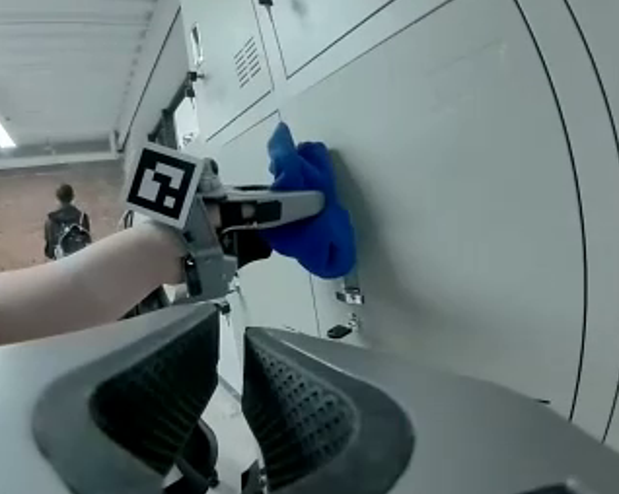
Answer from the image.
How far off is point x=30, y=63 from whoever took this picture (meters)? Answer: 1.517 meters.
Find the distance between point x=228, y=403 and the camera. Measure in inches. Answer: 74.1 inches.
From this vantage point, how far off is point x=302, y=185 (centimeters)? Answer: 29.7 centimeters.
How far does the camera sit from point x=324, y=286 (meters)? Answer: 0.388 meters.
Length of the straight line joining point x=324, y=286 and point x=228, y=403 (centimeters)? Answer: 187.1 centimeters.
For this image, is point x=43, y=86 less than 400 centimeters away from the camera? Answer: Yes.
